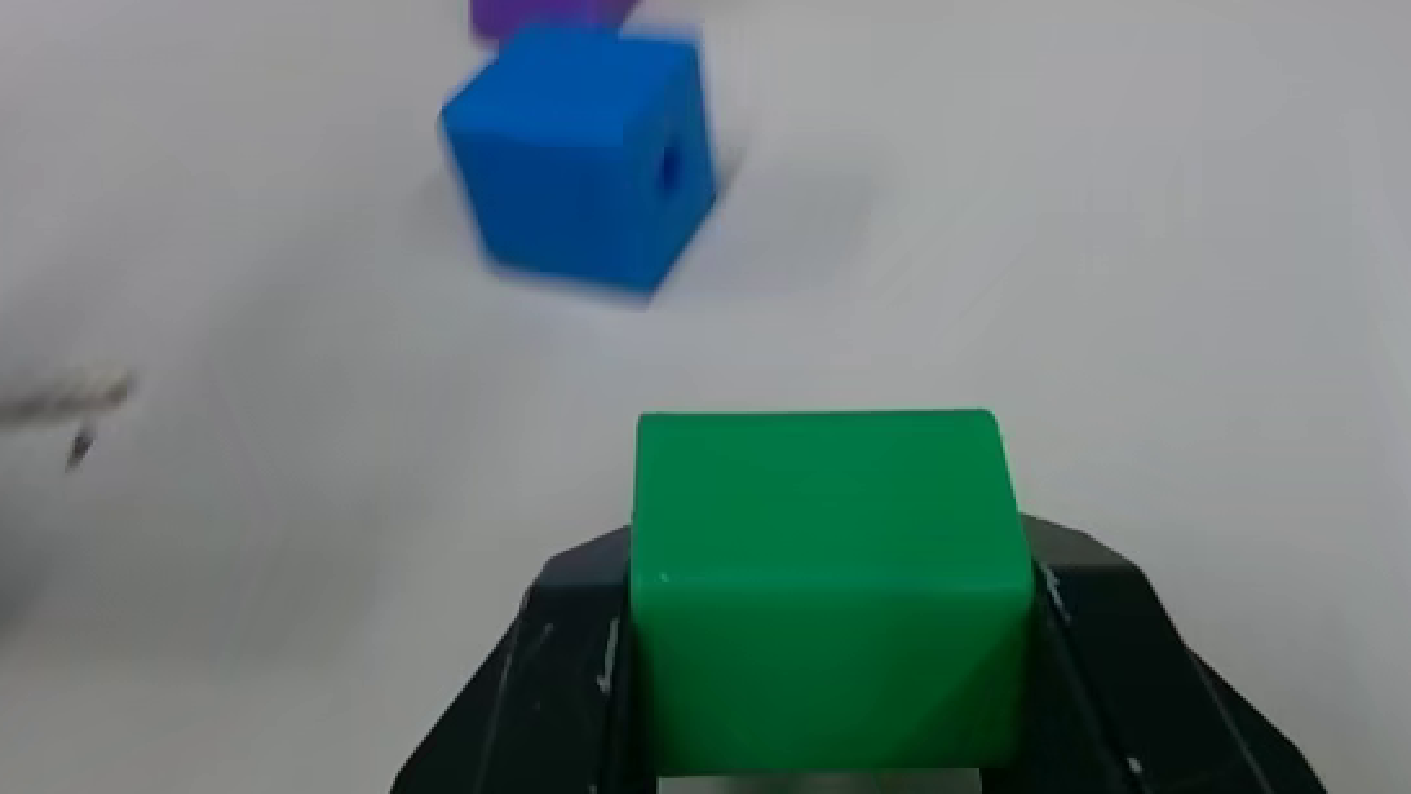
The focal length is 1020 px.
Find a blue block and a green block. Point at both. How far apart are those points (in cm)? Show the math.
Blue block: at (582, 143), depth ≈ 14.1 cm
Green block: at (836, 567), depth ≈ 7.3 cm
Offset in the image plane ≈ 5.9 cm
Depth offset = 14.1 - 7.3 = 6.8 cm
Total distance = √(offset in the image plane² + depth offset²) = √(5.9² + 6.8²) = 9.0 cm
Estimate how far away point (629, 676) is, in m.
0.069
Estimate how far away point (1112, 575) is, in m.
0.073
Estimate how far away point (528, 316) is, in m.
0.154
